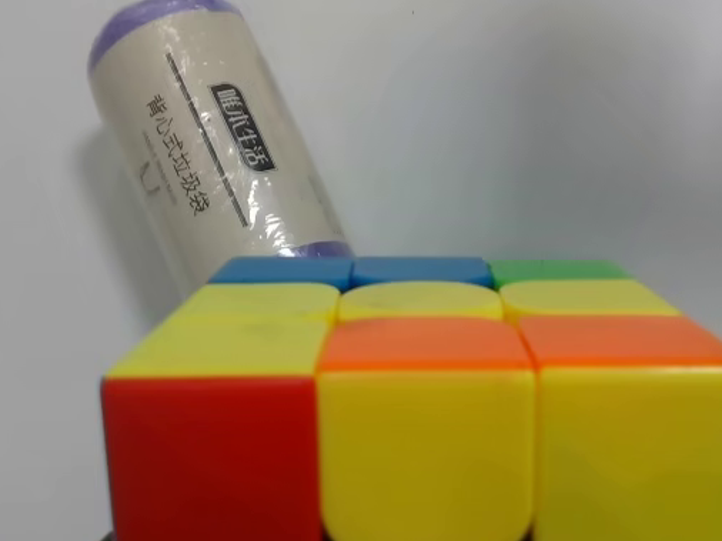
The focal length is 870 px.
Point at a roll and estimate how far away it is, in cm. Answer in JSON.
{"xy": [213, 143], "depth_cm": 27.1}
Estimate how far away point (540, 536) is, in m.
0.07
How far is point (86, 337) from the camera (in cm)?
34.0
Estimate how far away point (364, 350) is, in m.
0.08
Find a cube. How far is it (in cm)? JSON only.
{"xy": [427, 486], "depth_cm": 7.4}
